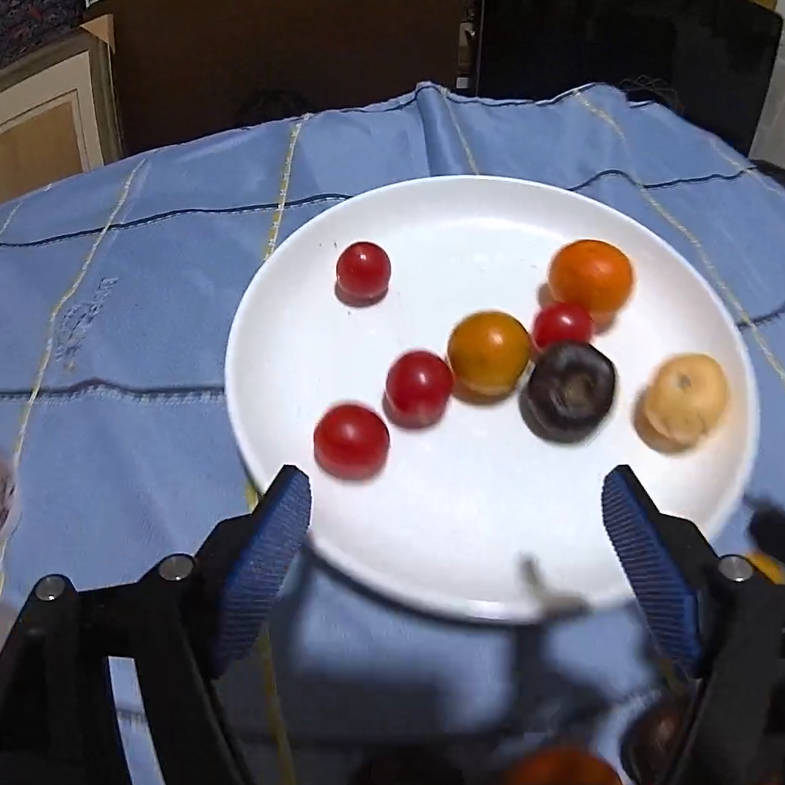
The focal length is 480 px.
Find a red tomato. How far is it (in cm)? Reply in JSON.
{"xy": [352, 437], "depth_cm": 17.8}
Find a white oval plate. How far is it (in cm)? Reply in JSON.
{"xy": [472, 496], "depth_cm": 19.3}
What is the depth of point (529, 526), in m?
0.19
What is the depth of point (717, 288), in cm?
30.3
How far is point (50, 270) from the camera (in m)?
0.27
